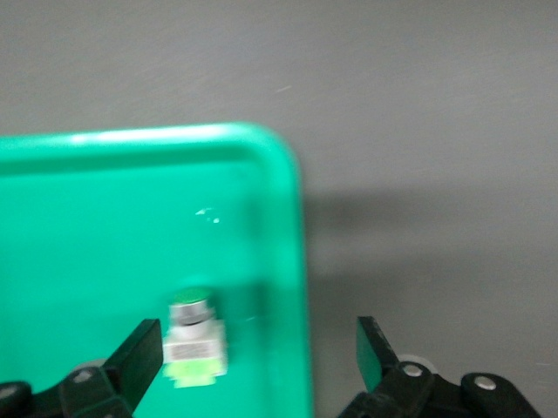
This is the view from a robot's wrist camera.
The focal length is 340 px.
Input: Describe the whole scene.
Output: A green tray with rounded corners rests on a plain grey surface, and a small white and silver object with a green top and a pale yellow-green base is inside it. Two black gripper fingers reach in from the bottom of the view. The rest of the grey surface is mostly bare, with a soft shadow beside the tray.
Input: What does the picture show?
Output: It shows a green tray holding a small green-topped white and silver object on a grey surface, with black gripper fingers in the foreground.
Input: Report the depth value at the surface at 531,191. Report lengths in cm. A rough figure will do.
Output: 25 centimetres.
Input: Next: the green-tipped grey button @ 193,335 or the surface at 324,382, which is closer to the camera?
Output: The green-tipped grey button @ 193,335.
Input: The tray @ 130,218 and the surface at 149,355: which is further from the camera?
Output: The tray @ 130,218.
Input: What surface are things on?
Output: They are on a plain, smooth grey surface.
